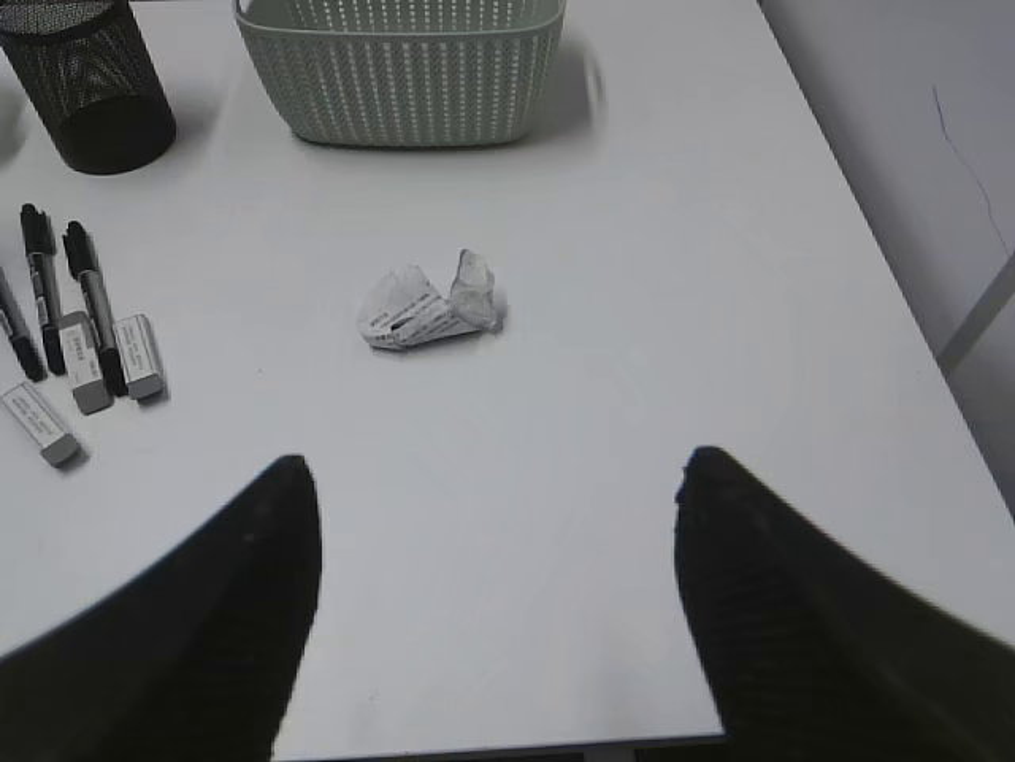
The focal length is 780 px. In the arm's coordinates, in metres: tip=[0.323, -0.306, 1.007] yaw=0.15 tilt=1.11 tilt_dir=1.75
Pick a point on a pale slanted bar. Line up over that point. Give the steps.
Pale slanted bar: pixel (980, 310)
Going straight down, the gripper lands: below the picture
Gap right in the picture ≈ 0.263 m
Gap up in the picture ≈ 0.234 m
Picture right, in the arm's axes = (cos(yaw), sin(yaw)) = (cos(0.15), sin(0.15)) = (0.989, 0.149)
Picture up, in the arm's axes = (-sin(yaw), cos(yaw)) = (-0.149, 0.989)
Move = gap right × picture right + gap up × picture up = 0.263 × (0.989, 0.149) + 0.234 × (-0.149, 0.989) = (0.225, 0.271) m
Target = tip + move = (0.323, -0.306) + (0.225, 0.271) = (0.548, -0.035) m
Length of the move = √(0.225² + 0.271²) = 0.352 m
Lined up before moving (within 0.02 m)? 0.352 ≥ 0.02, so no
